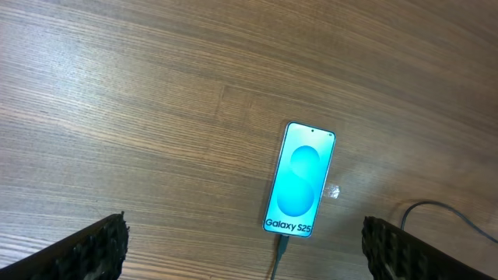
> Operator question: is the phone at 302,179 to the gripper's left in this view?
No
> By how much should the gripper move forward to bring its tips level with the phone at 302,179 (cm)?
20.4 centimetres
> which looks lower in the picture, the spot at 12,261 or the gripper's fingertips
The spot at 12,261
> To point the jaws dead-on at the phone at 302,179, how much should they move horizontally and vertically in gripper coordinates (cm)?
Right by 6.9 centimetres, down by 11.8 centimetres
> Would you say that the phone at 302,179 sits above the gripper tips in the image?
Yes
